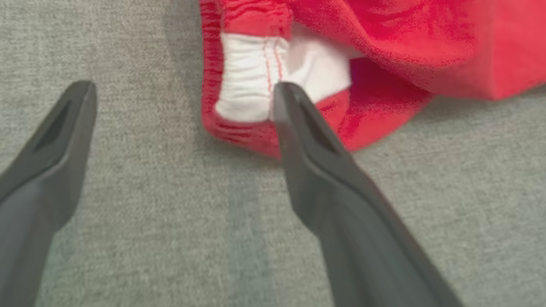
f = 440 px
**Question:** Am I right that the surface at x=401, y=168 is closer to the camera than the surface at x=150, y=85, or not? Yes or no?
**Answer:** No

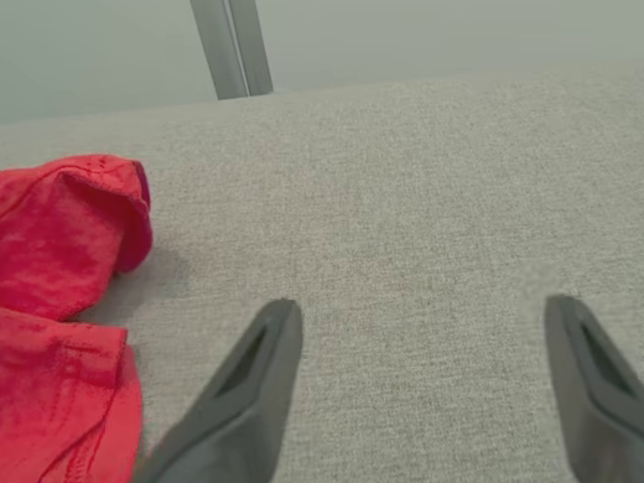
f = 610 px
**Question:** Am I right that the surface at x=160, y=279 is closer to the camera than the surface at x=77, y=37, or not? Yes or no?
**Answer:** Yes

